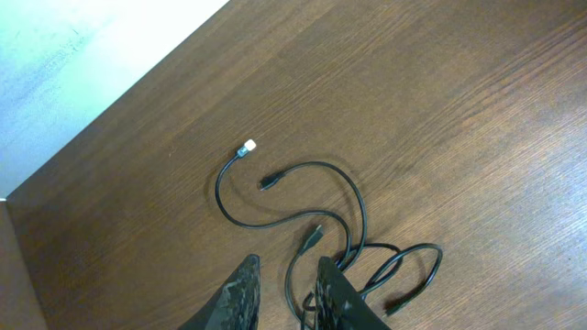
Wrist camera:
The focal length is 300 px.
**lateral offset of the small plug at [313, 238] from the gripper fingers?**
Just about 1.1 inches to the right.

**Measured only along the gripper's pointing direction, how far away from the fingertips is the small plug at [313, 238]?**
10.2 inches forward.

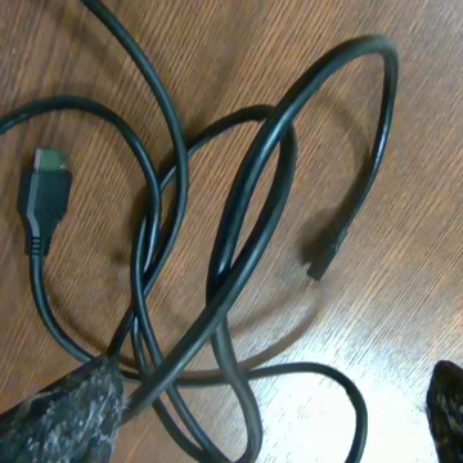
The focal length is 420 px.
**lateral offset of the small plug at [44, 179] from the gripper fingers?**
Just about 4.2 inches to the left.

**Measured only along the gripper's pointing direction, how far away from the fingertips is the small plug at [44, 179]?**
4.2 inches forward.

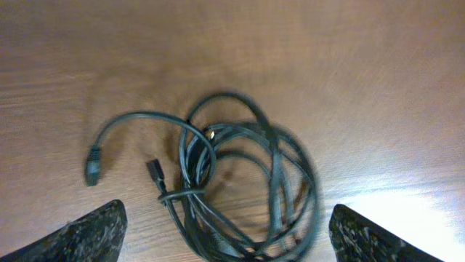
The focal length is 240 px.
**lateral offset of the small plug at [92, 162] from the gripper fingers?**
Just about 5.0 inches to the left.

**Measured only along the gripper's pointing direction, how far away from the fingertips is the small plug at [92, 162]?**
4.2 inches forward.

